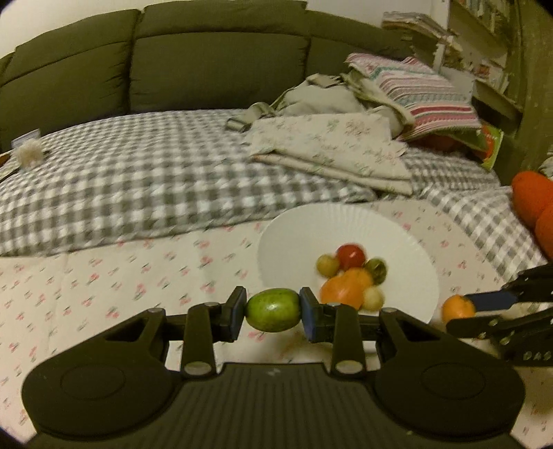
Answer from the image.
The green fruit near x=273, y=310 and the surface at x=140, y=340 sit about 83mm from each other.
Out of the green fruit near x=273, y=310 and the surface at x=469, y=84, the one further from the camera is the surface at x=469, y=84.
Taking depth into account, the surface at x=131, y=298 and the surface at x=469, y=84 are 1591mm apart.
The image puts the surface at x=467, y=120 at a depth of 487mm.
